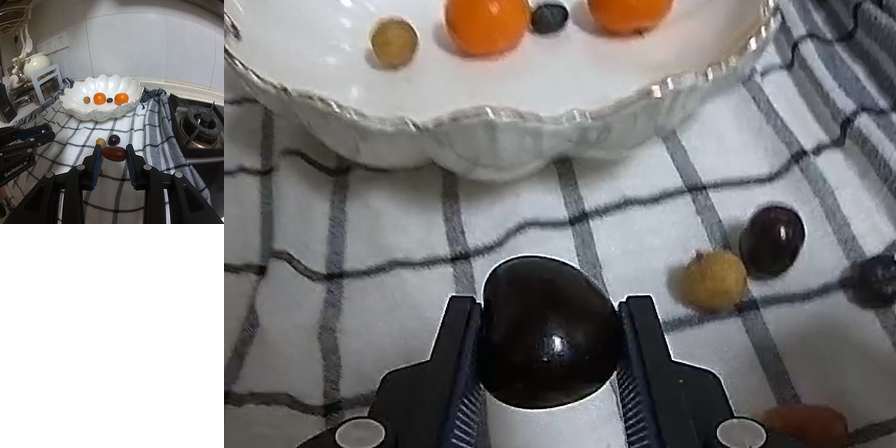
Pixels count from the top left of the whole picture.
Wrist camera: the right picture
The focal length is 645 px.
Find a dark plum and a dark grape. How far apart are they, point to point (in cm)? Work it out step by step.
Dark plum: pixel (549, 344), depth ≈ 11.0 cm
Dark grape: pixel (772, 240), depth ≈ 23.0 cm
Difference in the image plane ≈ 8.4 cm
Depth difference = 23.0 − 11.0 = 12.0 cm
Distance = √(difference in the image plane² + depth difference²) = √(8.4² + 12.0²) = 14.6 cm
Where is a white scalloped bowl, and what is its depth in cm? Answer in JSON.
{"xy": [691, 79], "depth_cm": 22.1}
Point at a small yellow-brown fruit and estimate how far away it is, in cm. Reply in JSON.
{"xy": [392, 45], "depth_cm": 32.2}
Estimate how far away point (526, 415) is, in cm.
20.2
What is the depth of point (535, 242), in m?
0.257
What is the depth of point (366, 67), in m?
0.331
